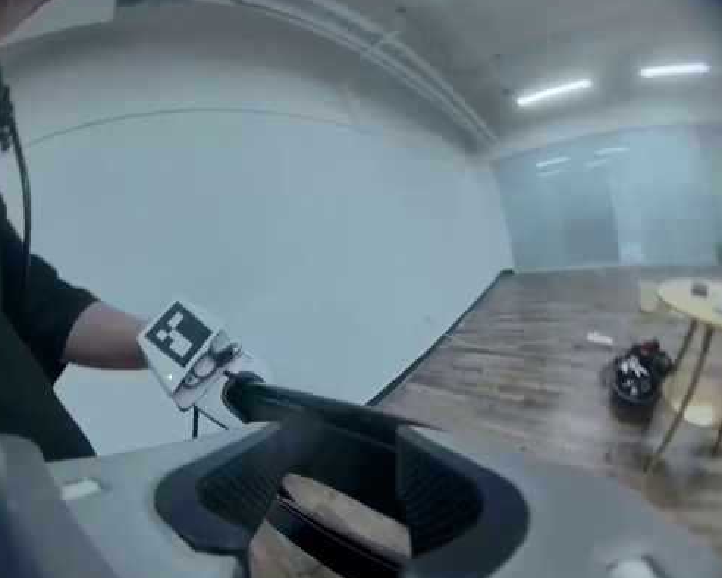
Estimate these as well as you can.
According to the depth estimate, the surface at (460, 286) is 2.6m from the camera.
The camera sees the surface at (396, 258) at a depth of 1.8m.
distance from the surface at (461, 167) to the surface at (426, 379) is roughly 3.1m
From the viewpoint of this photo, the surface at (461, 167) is 3.1m away.
